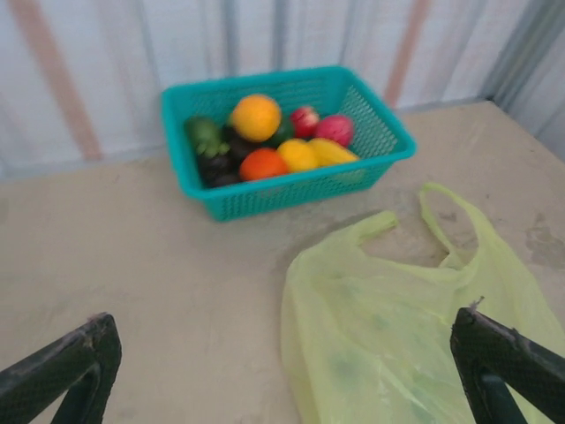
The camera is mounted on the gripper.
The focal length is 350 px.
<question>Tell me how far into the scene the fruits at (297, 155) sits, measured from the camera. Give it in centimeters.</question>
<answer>Depth: 54.6 centimeters.</answer>
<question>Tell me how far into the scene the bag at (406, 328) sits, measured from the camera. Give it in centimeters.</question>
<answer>Depth: 42.1 centimeters.</answer>
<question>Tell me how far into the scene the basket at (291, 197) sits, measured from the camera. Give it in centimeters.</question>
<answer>Depth: 52.8 centimeters.</answer>
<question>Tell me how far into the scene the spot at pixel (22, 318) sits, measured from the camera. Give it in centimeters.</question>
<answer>Depth: 42.0 centimeters.</answer>
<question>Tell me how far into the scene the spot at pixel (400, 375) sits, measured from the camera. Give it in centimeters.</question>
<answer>Depth: 39.9 centimeters.</answer>
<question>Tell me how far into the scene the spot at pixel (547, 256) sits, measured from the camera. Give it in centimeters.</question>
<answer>Depth: 52.9 centimeters.</answer>
